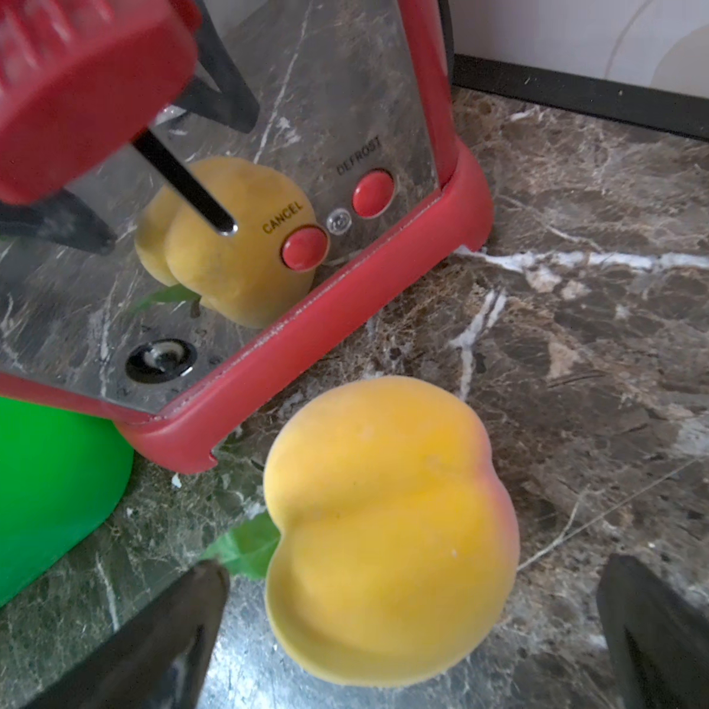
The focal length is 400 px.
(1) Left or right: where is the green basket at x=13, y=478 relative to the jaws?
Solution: Left.
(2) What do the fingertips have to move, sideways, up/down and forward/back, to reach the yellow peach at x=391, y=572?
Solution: I'd say 6 mm to the left, 1 mm up and 1 mm forward.
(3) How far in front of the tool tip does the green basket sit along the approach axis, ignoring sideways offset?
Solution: 49 mm in the pointing direction.
